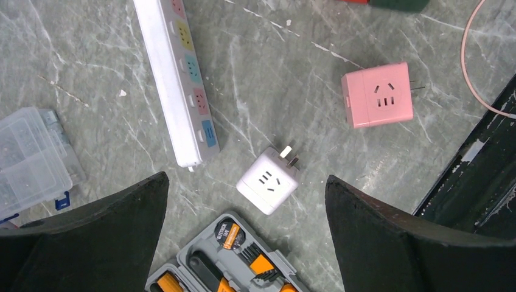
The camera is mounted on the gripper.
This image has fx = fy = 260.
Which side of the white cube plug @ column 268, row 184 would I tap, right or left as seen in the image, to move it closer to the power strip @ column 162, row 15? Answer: Right
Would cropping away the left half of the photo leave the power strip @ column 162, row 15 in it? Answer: No
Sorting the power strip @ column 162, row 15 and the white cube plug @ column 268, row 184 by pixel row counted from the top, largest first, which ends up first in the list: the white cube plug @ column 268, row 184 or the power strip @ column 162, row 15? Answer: The white cube plug
